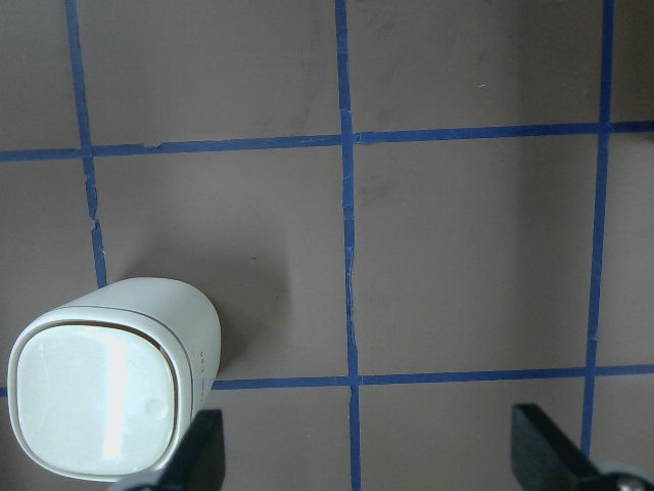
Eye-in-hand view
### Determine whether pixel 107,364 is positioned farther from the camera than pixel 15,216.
No.

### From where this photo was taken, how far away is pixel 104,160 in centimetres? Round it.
44

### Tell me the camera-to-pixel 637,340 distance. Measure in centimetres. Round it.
47

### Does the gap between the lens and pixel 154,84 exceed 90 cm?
No.

